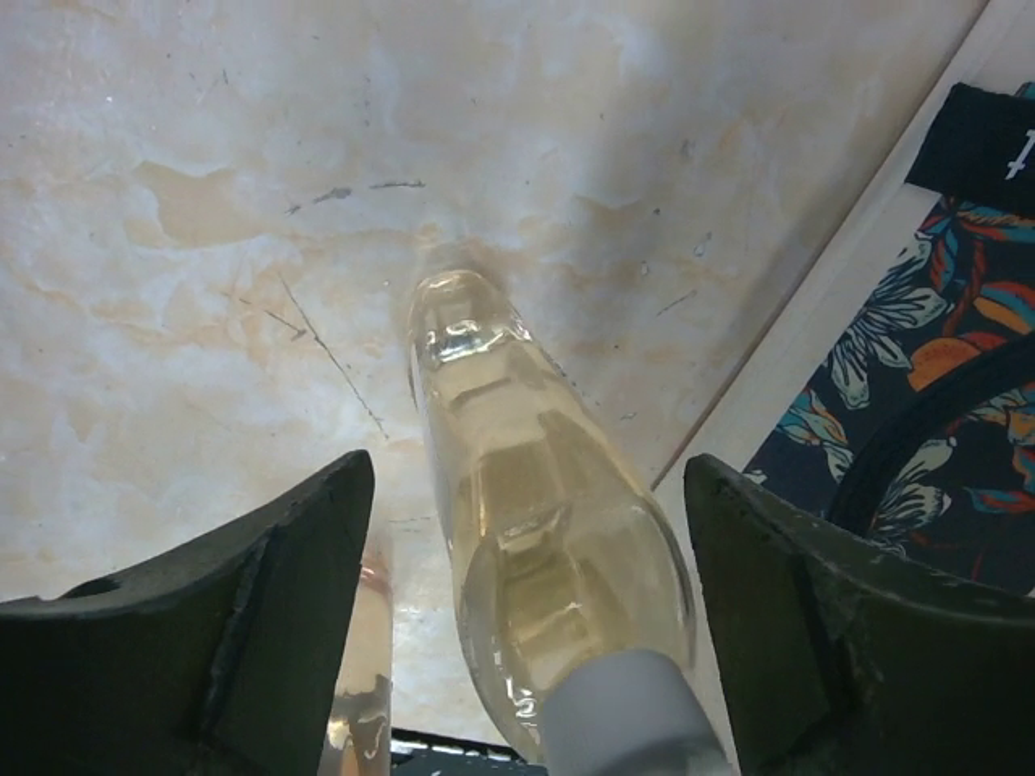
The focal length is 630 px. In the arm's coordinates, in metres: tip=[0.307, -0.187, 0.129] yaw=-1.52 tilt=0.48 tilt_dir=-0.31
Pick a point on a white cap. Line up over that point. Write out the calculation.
White cap: at (623, 715)
Spot straight below the gripper: (529, 470)
Offset right in the image ≈ 0.005 m
Offset up in the image ≈ -0.009 m
Image right, in the arm's axes = (cos(yaw), sin(yaw)) = (cos(-1.52), sin(-1.52)) = (0.051, -0.999)
Image up, in the arm's axes = (-sin(yaw), cos(yaw)) = (0.999, 0.051)
Move = offset right × image right + offset up × image up = 0.005 × (0.051, -0.999) + (-0.009) × (0.999, 0.051) = (-0.009, -0.005) m
Goal = tip + move = (0.307, -0.187) + (-0.009, -0.005) = (0.298, -0.192) m
Distance to move = √((-0.009)² + (-0.005)²) = 0.010 m
Already lined up (within 0.02 m)? 0.010 < 0.02, so yes
